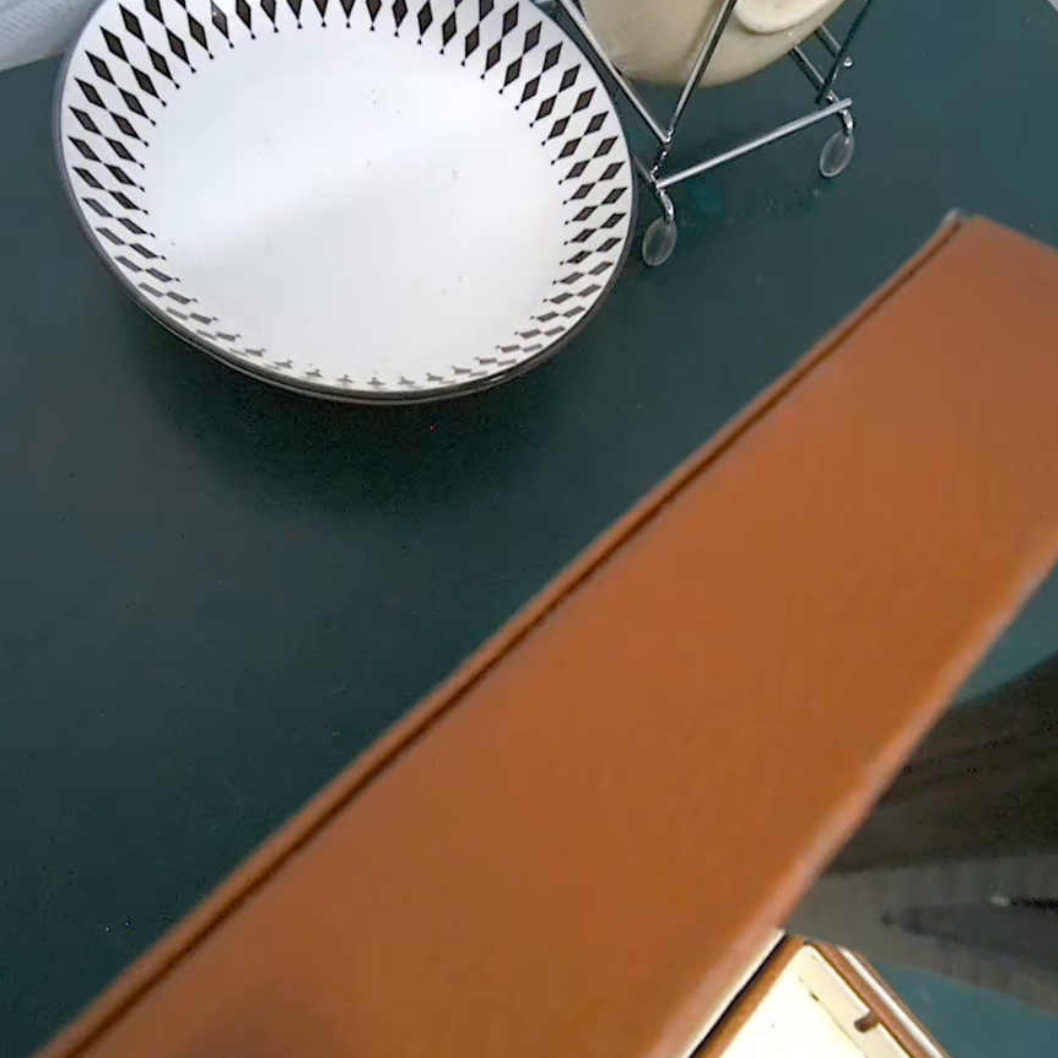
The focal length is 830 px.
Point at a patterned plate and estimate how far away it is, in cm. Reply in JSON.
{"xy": [347, 160], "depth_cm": 33.7}
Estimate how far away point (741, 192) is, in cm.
38.2
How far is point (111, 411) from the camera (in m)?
0.288
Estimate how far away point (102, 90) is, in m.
0.296
